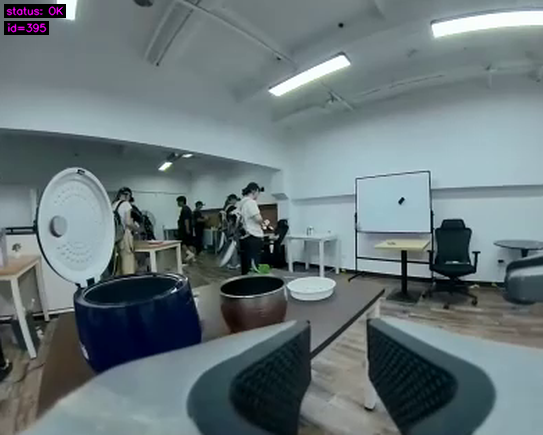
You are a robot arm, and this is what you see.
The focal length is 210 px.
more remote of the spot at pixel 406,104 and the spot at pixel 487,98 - The spot at pixel 406,104
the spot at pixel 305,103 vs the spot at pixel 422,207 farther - The spot at pixel 305,103
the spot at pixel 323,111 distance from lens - 3.57 m
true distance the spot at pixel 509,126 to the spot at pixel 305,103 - 3.34 m
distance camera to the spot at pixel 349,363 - 1.26 m
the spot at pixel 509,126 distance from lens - 1.44 m
